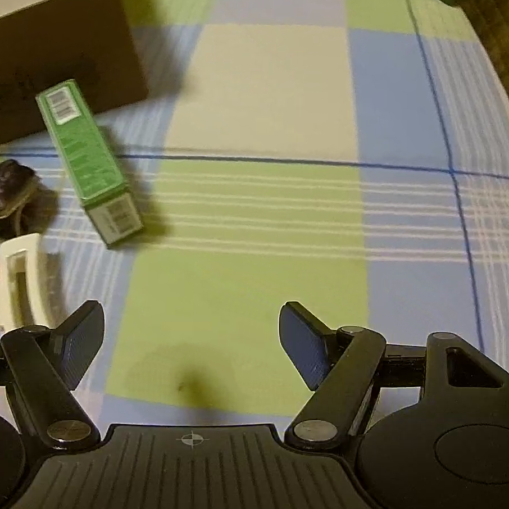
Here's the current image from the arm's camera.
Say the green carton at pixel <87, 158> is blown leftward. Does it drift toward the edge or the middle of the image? the edge
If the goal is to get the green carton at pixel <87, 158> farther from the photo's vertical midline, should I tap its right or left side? right
